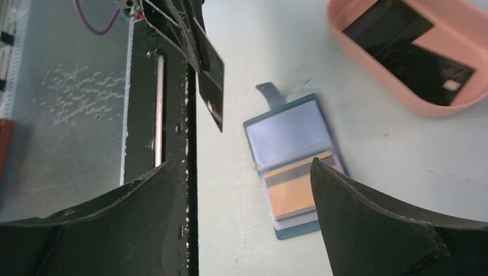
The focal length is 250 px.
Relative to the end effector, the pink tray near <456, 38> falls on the right.
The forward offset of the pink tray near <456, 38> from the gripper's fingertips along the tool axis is 178 mm.
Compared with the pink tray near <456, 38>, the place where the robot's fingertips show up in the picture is lower.
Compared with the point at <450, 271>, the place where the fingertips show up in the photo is higher.
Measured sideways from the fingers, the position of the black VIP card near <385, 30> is 172 mm to the right.
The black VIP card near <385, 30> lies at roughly 300 mm from the camera.
